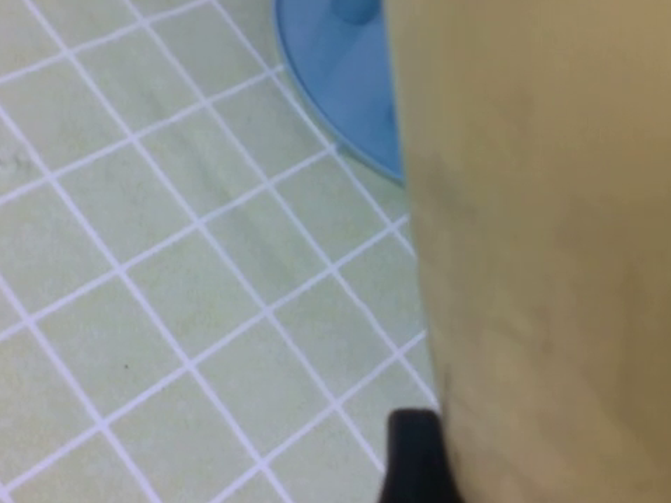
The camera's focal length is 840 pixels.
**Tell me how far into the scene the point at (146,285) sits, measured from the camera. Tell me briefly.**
31.2 cm from the camera.

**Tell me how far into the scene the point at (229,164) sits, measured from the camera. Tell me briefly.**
34.1 cm from the camera.

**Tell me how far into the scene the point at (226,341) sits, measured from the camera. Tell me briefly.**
31.4 cm from the camera.

